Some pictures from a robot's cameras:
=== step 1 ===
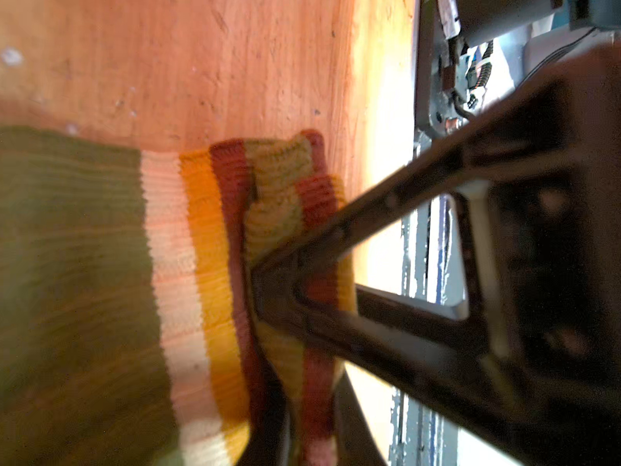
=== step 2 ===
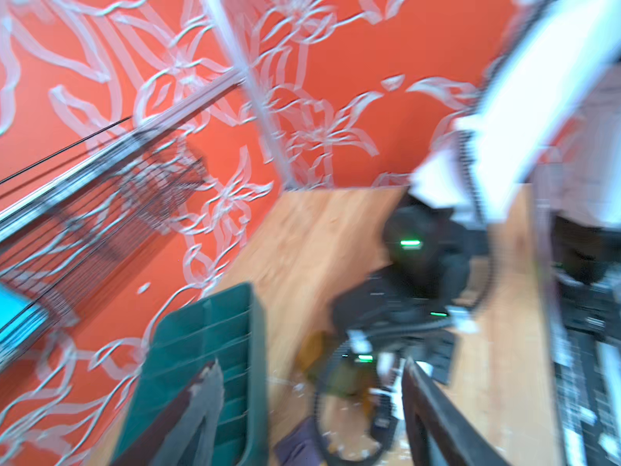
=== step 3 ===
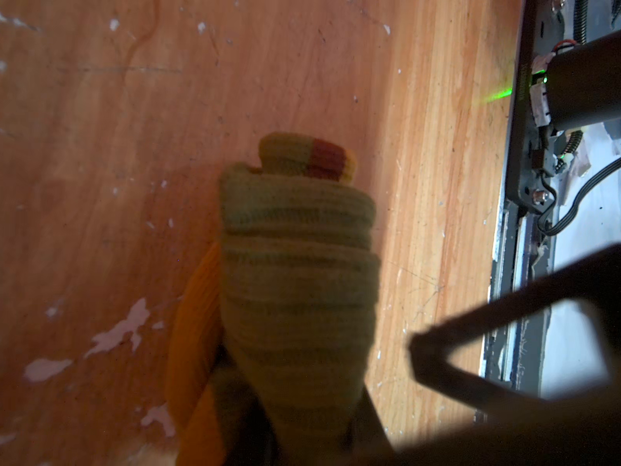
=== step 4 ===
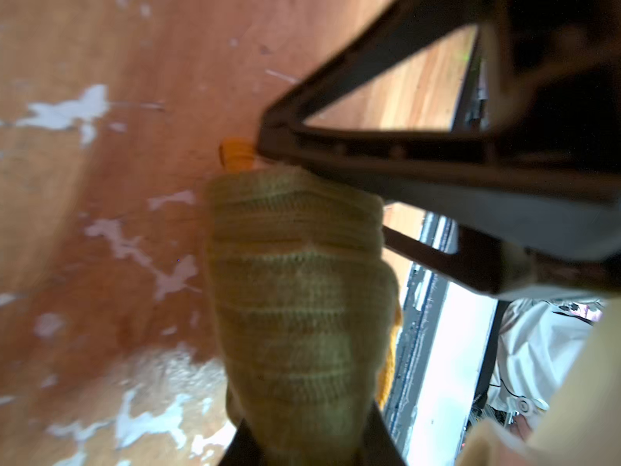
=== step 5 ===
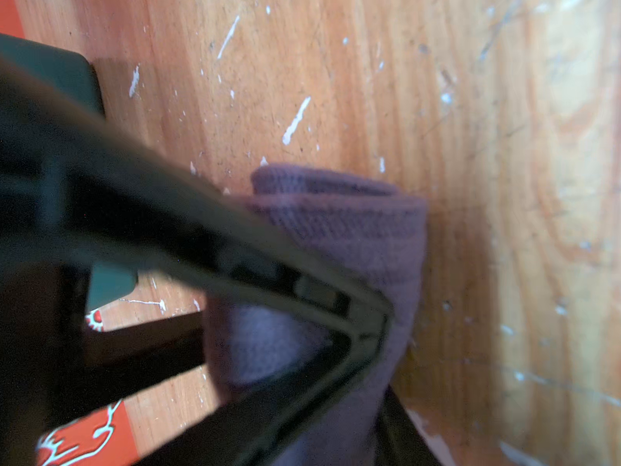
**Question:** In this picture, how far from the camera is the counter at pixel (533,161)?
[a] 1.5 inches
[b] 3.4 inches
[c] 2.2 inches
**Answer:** c

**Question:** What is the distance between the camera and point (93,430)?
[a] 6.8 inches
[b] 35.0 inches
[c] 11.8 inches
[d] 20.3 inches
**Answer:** d

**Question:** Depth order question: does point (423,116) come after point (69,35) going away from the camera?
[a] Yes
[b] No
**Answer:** b

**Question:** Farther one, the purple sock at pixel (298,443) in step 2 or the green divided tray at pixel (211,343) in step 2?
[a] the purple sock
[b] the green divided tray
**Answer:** b

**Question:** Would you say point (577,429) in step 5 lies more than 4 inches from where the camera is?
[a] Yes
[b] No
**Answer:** b

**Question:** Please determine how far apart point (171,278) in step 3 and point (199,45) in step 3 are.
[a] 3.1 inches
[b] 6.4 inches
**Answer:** a

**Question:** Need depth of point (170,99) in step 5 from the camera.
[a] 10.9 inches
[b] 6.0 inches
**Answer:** b

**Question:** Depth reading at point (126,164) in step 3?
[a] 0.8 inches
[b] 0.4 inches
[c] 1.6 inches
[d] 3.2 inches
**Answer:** d

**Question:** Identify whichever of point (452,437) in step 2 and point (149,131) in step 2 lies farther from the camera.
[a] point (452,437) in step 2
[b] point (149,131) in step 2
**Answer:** b

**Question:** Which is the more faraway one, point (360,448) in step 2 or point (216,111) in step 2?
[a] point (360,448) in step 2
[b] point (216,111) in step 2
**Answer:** b

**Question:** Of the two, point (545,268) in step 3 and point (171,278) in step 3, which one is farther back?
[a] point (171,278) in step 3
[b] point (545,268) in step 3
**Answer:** b

